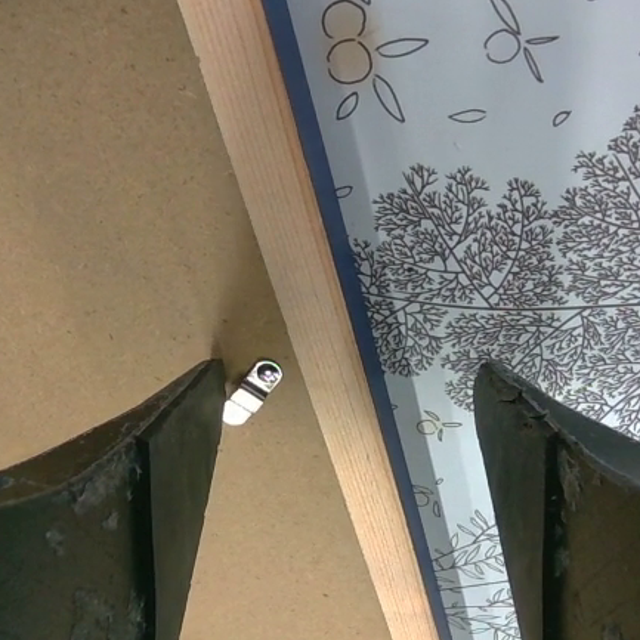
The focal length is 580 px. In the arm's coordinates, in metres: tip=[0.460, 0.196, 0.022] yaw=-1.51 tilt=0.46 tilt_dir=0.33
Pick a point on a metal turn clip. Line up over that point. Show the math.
Metal turn clip: pixel (252, 392)
Going straight down, the gripper lands at: (346, 375)
Gap right in the image ≈ -0.026 m
Gap up in the image ≈ -0.007 m
Image right, in the arm's axes = (cos(yaw), sin(yaw)) = (cos(-1.51), sin(-1.51)) = (0.061, -0.998)
Image up, in the arm's axes = (-sin(yaw), cos(yaw)) = (0.998, 0.061)
Move = gap right * image right + gap up * image up = -0.026 * (0.061, -0.998) + (-0.007) * (0.998, 0.061) = (-0.009, 0.026) m
Goal = tip + move = (0.460, 0.196) + (-0.009, 0.026) = (0.451, 0.222) m
Length of the move = sqrt((-0.009)^2 + 0.026^2) = 0.028 m
Lined up already (within 0.02 m)? 0.028 >= 0.02, so no
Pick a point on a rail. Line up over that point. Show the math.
Rail: pixel (262, 142)
Going straight down, the gripper lands at: (346, 375)
Gap right in the image ≈ -0.014 m
Gap up in the image ≈ 0.060 m
Image right, in the arm's axes = (cos(yaw), sin(yaw)) = (cos(-1.51), sin(-1.51)) = (0.061, -0.998)
Image up, in the arm's axes = (-sin(yaw), cos(yaw)) = (0.998, 0.061)
Move = gap right * image right + gap up * image up = -0.014 * (0.061, -0.998) + 0.060 * (0.998, 0.061) = (0.059, 0.018) m
Goal = tip + move = (0.460, 0.196) + (0.059, 0.018) = (0.519, 0.214) m
Length of the move = sqrt(0.059^2 + 0.018^2) = 0.062 m
Lined up already (within 0.02 m)? 0.062 >= 0.02, so no
